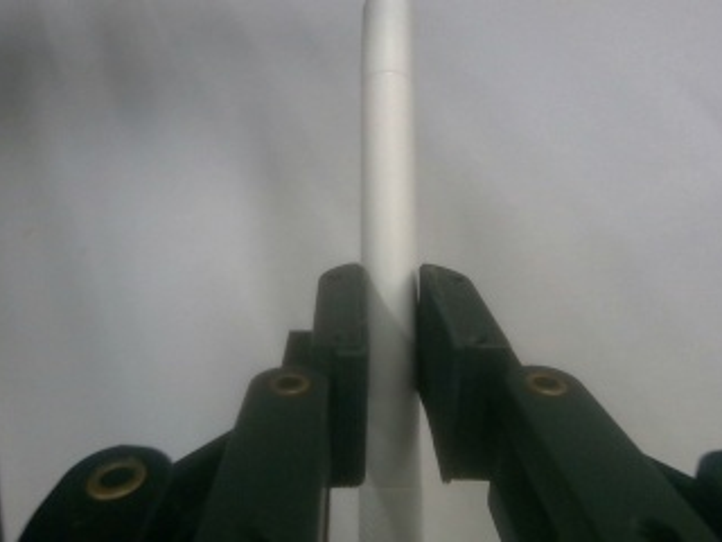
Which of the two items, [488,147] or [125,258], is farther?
[488,147]

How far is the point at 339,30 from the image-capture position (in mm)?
237

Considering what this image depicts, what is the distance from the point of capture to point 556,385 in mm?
71

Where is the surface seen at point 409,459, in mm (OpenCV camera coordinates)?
(8, 33, 86)

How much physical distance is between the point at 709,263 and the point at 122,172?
23.0 cm

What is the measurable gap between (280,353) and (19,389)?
8.2cm

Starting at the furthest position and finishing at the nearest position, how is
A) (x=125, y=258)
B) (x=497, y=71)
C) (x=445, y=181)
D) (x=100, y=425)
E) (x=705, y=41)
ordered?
(x=705, y=41) → (x=497, y=71) → (x=445, y=181) → (x=125, y=258) → (x=100, y=425)

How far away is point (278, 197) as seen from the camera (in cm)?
18.9

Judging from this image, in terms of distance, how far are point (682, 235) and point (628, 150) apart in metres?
0.04

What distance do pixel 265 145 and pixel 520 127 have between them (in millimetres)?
111

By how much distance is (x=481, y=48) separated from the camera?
0.783 ft

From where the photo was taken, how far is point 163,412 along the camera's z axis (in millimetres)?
149

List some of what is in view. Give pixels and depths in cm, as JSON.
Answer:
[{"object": "white pen", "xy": [389, 159], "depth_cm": 9.5}]

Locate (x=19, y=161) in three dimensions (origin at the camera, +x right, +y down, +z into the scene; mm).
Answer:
(-135, -43, 188)

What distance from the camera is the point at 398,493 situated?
8.3 cm

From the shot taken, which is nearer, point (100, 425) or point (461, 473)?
point (461, 473)

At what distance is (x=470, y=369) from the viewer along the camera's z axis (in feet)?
0.24

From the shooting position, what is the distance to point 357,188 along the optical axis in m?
0.19
